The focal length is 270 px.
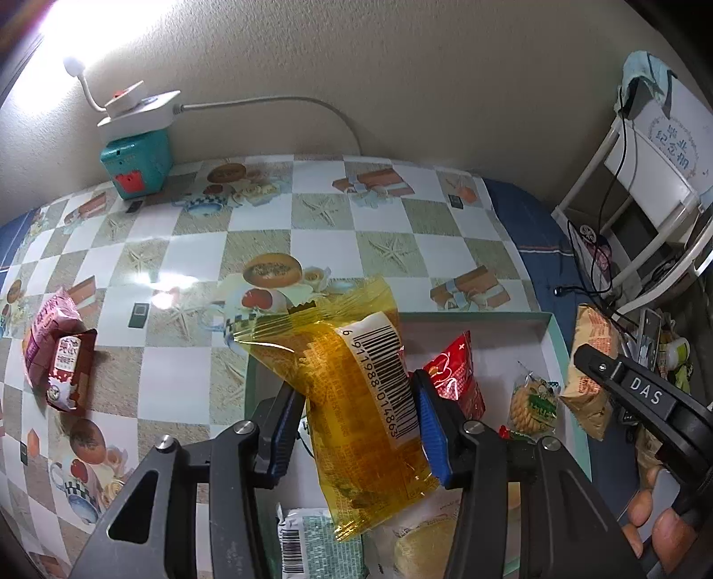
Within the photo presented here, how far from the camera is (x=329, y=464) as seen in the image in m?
0.093

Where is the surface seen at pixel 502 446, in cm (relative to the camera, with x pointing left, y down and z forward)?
(-4.2, 4.0, 6.3)

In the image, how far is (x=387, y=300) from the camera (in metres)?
0.125

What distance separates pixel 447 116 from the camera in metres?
0.313

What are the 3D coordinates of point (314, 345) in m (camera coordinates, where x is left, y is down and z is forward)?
(0.015, 0.014, 0.098)

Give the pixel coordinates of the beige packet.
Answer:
(593, 413)

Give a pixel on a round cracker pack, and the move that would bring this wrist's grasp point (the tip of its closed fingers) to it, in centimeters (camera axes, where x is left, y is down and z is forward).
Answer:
(533, 403), offset (-15.7, 5.1, 6.3)

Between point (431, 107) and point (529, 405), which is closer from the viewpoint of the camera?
point (529, 405)

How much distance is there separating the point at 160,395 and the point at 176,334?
0.175ft

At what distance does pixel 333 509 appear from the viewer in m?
0.095

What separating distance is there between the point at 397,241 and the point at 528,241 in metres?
0.225

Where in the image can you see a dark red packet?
(71, 374)

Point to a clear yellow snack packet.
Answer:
(352, 401)

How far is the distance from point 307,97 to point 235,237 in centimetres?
20.4

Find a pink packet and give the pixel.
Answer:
[45, 338]

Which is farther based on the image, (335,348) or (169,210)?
(169,210)

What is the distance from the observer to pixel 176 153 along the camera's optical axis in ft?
0.932

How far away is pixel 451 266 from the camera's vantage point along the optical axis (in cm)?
27.9

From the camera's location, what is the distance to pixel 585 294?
32.4 centimetres

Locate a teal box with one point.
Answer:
(136, 162)

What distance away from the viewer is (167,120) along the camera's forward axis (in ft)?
0.631

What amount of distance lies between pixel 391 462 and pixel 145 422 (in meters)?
0.189

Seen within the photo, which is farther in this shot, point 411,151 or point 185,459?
point 411,151
